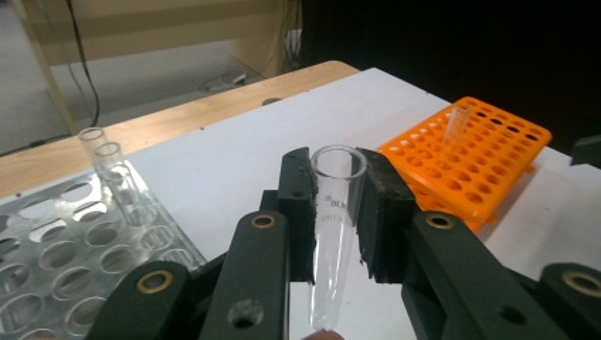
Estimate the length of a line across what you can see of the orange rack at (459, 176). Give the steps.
Actual span ≈ 12.5 cm
Opposite edges: (420, 123), (510, 188)
Span in pixels = √((510 - 420)² + (188 - 123)²) = 111 px
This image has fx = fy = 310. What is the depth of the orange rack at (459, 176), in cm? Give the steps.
Depth = focal length · actual span / span in pixels = 310 · 12.5 / 111 = 34.9 cm
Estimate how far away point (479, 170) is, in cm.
32.6
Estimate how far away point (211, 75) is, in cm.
204.3
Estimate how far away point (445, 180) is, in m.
0.310
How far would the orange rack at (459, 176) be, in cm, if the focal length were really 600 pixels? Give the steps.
Depth = focal length · actual span / span in pixels = 600 · 12.5 / 111 = 67.6 cm
